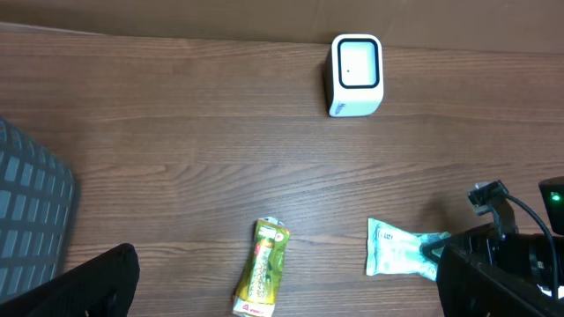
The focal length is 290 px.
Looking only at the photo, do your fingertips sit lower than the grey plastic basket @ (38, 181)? Yes.
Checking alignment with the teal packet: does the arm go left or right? Pretty sure it's right.
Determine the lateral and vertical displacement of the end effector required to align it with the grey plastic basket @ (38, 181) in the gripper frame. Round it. Move 28 centimeters left and 10 centimeters down.
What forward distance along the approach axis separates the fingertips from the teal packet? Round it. Looks like 27 centimeters.
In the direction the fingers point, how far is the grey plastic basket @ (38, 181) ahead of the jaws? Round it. Estimated 21 centimeters.
